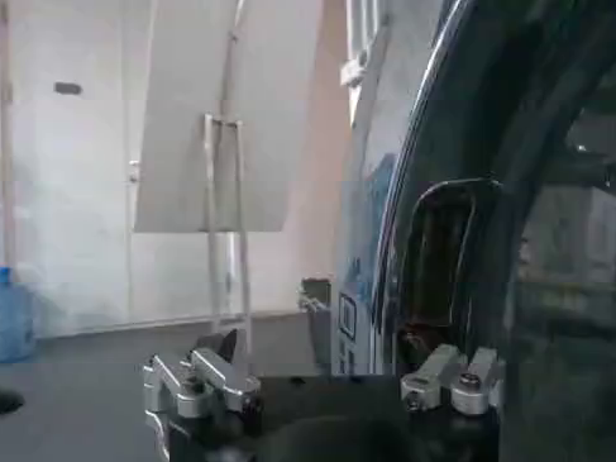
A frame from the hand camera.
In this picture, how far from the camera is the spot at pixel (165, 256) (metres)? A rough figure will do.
3.39 metres
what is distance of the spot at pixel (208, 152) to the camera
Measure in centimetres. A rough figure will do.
139 centimetres
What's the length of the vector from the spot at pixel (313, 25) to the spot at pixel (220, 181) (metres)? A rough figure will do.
0.67 metres
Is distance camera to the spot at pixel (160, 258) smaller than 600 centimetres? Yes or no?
yes
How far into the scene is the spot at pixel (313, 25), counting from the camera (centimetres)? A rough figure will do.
152 centimetres
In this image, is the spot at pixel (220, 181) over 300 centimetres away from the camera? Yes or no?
no
